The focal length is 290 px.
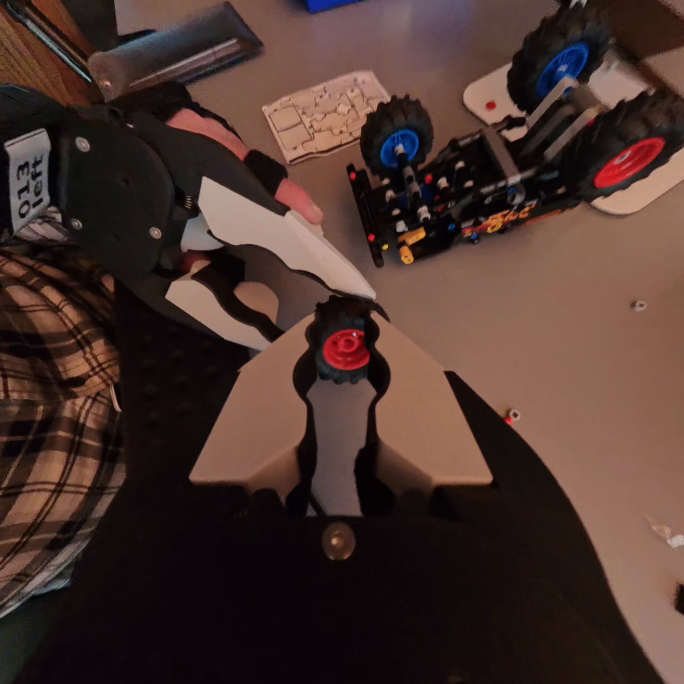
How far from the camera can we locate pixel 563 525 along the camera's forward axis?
0.055 meters

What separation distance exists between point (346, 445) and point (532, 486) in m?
0.164

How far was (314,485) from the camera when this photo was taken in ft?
0.679

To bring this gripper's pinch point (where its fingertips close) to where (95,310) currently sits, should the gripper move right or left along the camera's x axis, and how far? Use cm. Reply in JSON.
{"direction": "left", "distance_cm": 22.7}

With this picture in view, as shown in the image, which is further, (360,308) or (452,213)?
(452,213)

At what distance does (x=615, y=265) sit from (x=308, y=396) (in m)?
0.289

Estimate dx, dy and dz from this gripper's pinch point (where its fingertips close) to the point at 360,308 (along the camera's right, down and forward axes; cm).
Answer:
(0.9, -0.3, 0.3)

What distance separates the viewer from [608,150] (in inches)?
6.22

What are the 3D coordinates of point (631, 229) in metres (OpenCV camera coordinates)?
(0.264, -0.102, 0.262)

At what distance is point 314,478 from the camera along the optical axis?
20.9cm

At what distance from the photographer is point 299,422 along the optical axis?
0.248 ft

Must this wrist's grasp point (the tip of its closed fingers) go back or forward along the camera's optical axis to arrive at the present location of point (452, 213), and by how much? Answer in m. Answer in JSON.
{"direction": "forward", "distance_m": 0.085}

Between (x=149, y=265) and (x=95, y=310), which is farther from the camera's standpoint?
(x=95, y=310)

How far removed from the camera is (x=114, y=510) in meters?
0.057

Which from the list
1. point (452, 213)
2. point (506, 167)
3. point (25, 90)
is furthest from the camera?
point (452, 213)

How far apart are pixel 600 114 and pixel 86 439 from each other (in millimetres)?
415

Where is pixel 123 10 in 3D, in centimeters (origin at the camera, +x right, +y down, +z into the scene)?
(-32.1, -48.5, 42.1)

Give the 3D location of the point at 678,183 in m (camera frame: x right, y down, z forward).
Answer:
(0.323, -0.152, 0.276)

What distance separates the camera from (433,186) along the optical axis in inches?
9.27

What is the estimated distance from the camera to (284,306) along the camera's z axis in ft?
0.837

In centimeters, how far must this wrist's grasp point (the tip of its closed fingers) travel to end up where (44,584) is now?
37.8

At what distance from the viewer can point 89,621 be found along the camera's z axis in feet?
0.141

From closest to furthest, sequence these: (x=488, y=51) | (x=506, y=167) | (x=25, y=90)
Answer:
(x=25, y=90) → (x=506, y=167) → (x=488, y=51)

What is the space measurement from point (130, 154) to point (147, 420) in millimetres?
168

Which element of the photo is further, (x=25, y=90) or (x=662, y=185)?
(x=662, y=185)

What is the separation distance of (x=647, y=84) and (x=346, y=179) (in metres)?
0.359

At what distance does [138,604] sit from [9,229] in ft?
0.504
